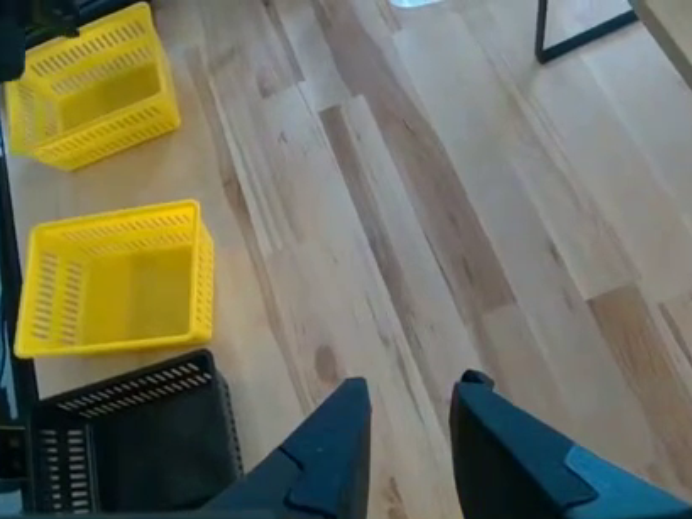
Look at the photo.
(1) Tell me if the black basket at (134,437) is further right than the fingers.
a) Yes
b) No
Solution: b) No
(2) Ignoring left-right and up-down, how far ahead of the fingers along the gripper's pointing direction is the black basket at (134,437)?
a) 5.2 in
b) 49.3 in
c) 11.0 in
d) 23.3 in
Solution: c) 11.0 in
